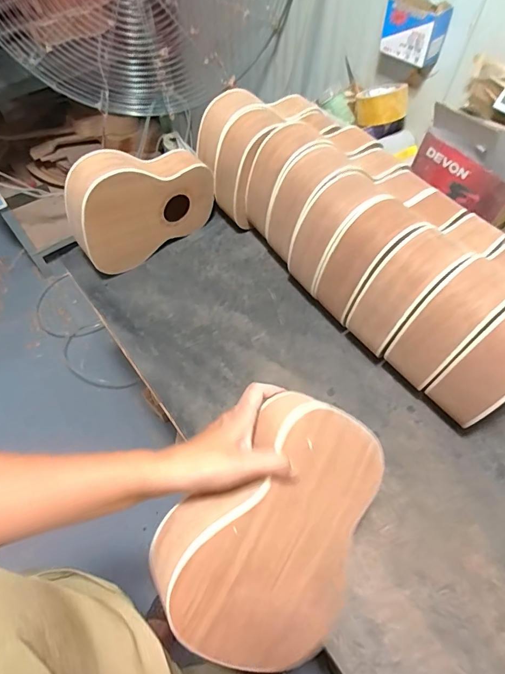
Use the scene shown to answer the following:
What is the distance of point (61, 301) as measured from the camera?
171.1 cm

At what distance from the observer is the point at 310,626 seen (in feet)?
1.388

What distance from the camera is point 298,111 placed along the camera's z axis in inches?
30.75

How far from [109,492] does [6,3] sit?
1358 mm

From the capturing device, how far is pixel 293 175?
0.626 meters

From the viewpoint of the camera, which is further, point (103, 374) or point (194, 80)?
point (103, 374)

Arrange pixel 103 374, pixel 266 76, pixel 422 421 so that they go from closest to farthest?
pixel 422 421 → pixel 266 76 → pixel 103 374

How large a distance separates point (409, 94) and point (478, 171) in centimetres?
27.5

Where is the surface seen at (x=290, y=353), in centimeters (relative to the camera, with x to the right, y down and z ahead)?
(6.3, 2.7, 68.7)

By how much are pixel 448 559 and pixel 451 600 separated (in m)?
0.046

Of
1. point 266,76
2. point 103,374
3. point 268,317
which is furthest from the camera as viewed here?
point 103,374

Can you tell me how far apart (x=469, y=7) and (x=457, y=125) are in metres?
0.218

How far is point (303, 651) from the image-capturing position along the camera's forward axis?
0.427 m

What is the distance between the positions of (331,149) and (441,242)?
0.225m

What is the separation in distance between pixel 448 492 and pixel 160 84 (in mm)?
1164

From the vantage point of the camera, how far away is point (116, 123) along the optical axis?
5.505ft

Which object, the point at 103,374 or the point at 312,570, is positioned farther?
the point at 103,374

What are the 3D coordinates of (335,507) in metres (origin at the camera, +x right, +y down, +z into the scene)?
(0.085, 0.178, 0.428)

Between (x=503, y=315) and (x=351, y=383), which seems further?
(x=351, y=383)

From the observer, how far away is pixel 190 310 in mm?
727

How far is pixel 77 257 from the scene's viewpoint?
2.524 feet

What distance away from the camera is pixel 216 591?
379mm

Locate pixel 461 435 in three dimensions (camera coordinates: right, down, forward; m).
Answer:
(0.309, 0.146, 0.618)
